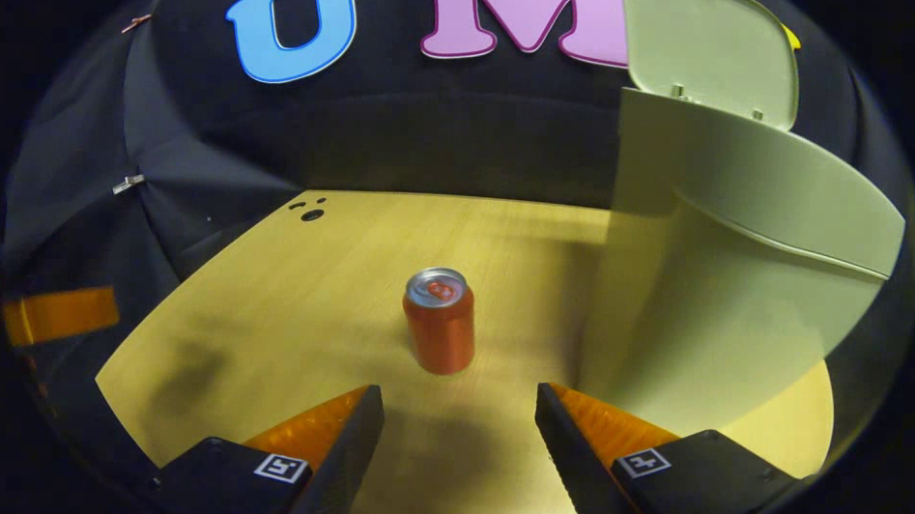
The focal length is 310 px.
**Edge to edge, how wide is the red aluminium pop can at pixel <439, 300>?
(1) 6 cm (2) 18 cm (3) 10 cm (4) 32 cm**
1

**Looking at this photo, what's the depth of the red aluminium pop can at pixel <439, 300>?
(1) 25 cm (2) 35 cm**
1

